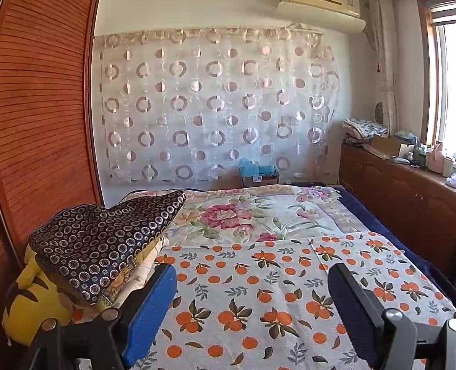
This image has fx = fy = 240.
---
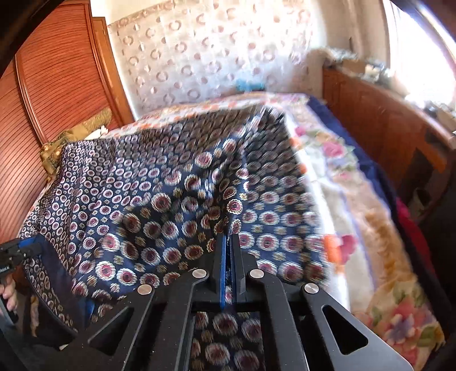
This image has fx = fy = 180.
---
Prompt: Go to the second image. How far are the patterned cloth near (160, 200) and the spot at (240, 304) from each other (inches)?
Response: 5.2 inches

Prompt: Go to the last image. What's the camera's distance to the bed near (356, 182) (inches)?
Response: 18.7 inches

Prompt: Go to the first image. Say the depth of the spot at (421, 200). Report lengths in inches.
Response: 44.4 inches

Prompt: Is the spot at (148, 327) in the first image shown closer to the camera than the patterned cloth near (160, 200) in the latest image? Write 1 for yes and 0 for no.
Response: 1

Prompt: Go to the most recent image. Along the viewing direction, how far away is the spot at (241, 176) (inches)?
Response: 6.8 inches

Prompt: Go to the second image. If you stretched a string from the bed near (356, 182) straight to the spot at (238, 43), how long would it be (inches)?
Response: 71.0 inches

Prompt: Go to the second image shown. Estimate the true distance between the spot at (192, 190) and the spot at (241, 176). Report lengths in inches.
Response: 1.9 inches

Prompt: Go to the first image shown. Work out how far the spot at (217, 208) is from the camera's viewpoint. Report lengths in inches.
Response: 48.1 inches

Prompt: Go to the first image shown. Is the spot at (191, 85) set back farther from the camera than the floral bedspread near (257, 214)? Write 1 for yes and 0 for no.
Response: 1

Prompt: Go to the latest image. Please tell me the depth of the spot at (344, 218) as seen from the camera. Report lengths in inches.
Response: 15.8 inches

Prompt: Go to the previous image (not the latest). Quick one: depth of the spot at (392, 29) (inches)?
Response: 57.0 inches

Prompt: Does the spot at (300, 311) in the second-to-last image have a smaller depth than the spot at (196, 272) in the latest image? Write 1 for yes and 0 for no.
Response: 0

